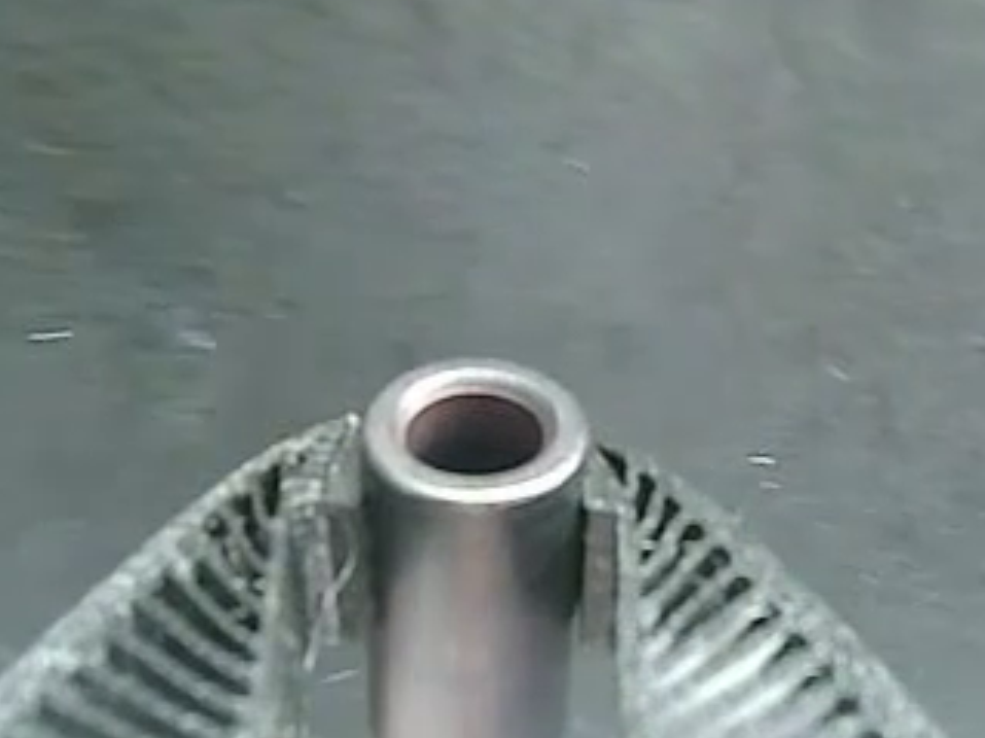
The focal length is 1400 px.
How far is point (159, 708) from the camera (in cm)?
9.3
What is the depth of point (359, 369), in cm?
21.5
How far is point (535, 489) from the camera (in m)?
0.116
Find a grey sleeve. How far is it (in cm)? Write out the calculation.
Position in the image: (473, 585)
Edge pixels: (369, 583), (581, 574)
Apparent size = sqrt((581 - 369)**2 + (583 - 574)**2) = 212 px
Real size ~ 1.8 cm
Distance = focal length * real size / apparent size = 1400 * 1.8 / 212 = 11.9 cm
